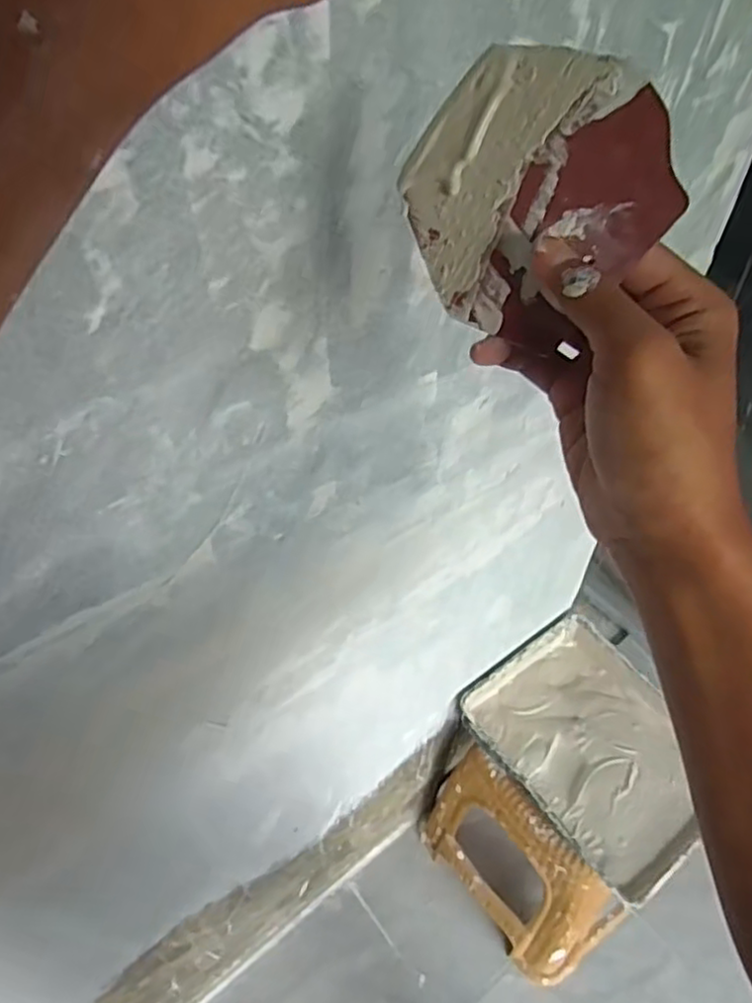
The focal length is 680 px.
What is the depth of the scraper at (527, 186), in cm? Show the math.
Endpoints: (631, 67), (447, 313)
True span: about 11.6 cm
Span in the image = sqrt((631 - 447)^2 + (313 - 67)^2) = 307 px
Depth = focal length * true span / span in the image = 680 * 11.6 / 307 = 25.7 cm
